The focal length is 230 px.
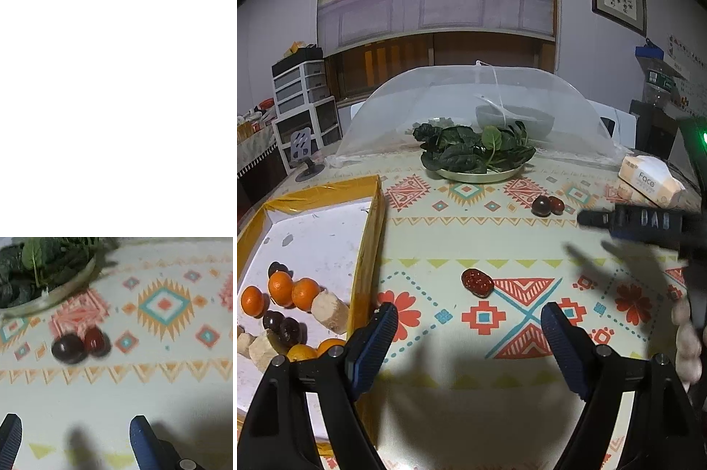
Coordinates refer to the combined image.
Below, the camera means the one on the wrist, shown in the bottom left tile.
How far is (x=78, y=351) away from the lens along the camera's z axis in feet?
0.626

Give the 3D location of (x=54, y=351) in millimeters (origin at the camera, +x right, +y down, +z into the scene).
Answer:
(-53, -1, 193)

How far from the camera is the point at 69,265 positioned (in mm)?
241

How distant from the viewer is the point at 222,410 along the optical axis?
14.1cm

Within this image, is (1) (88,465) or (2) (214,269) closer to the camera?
(1) (88,465)

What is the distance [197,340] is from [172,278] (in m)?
0.094

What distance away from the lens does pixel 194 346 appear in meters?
0.180

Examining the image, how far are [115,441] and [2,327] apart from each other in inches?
8.68

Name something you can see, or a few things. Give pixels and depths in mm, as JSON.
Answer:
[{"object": "plum", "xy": [68, 348], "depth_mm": 189}]

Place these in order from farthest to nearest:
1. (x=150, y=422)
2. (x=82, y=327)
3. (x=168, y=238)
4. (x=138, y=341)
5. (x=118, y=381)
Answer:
(x=168, y=238)
(x=82, y=327)
(x=138, y=341)
(x=118, y=381)
(x=150, y=422)

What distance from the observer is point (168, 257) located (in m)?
0.271

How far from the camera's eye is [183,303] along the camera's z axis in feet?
0.701

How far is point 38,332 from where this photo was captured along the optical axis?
0.243m

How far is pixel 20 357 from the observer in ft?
0.742

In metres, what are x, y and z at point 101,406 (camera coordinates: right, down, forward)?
(-0.011, 0.040, 0.167)

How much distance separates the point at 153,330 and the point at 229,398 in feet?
0.293

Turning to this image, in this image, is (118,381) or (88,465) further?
(118,381)

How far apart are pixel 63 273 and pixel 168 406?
0.590 ft
